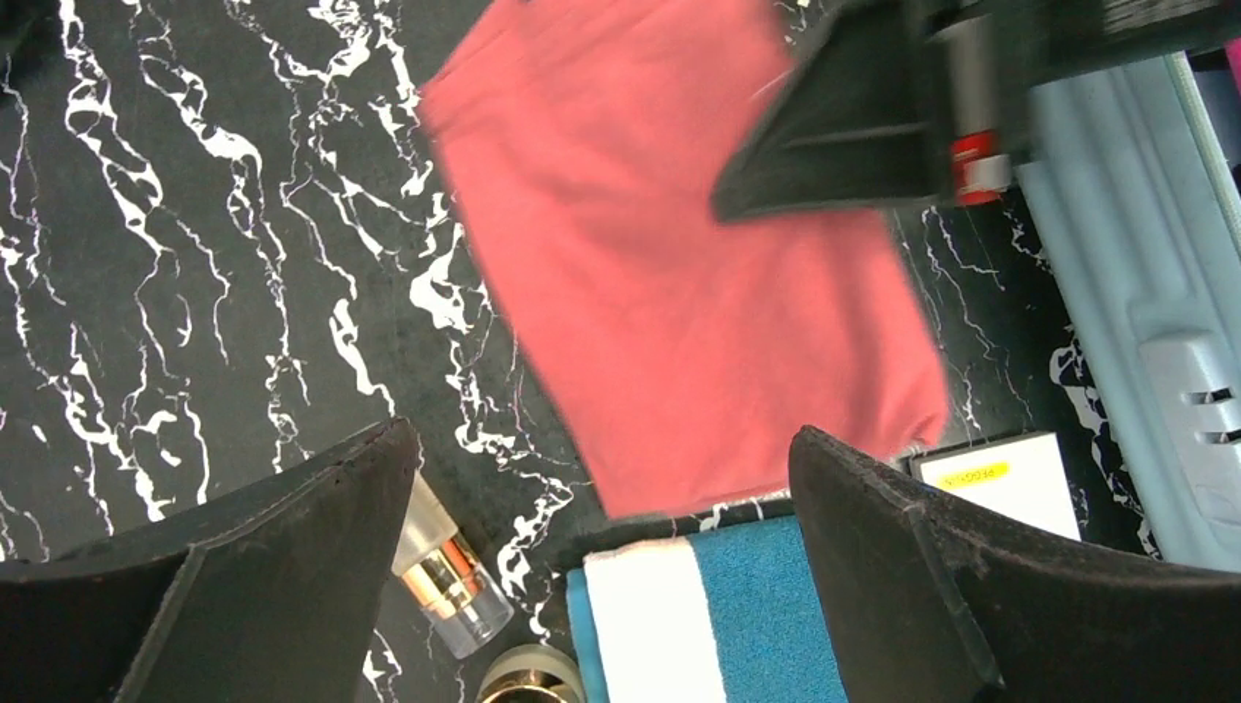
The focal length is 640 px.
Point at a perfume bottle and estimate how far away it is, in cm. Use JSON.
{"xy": [436, 567], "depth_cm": 30.1}
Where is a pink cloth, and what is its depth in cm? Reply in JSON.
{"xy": [587, 164], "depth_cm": 31.6}
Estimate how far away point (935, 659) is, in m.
0.083
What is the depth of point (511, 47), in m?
0.324
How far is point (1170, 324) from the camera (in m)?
0.267
